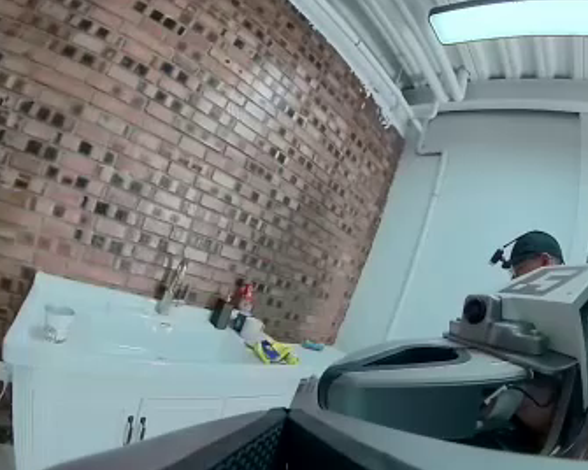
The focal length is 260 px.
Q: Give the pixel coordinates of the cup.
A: (58,323)
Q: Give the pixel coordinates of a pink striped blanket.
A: I can't see the pink striped blanket here.
